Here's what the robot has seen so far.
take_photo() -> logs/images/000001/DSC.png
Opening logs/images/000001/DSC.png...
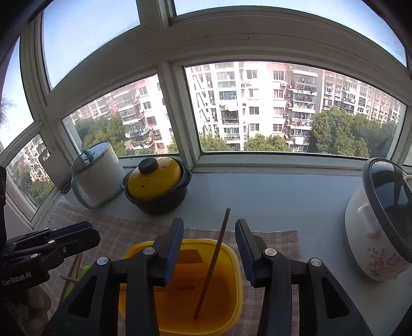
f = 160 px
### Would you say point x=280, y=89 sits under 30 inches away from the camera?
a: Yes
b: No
a

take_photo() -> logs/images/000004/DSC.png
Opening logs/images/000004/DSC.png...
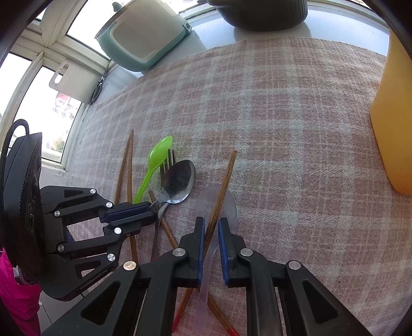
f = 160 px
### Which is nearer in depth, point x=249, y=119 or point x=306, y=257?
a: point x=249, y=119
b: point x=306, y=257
b

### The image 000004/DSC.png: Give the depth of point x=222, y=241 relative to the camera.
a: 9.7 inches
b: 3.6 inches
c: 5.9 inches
b

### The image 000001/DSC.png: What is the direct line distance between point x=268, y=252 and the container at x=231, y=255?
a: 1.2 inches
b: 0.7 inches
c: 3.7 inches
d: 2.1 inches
c

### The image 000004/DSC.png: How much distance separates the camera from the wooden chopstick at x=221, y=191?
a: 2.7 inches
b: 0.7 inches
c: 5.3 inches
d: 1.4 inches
c

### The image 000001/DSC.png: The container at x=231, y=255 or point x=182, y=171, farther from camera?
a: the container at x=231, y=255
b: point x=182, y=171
b

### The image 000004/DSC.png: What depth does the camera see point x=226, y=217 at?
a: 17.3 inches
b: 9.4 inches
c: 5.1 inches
c

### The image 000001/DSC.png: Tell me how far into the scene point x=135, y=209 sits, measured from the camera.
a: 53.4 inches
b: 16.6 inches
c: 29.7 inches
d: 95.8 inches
b

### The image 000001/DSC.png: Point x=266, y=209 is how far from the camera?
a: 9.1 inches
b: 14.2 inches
b

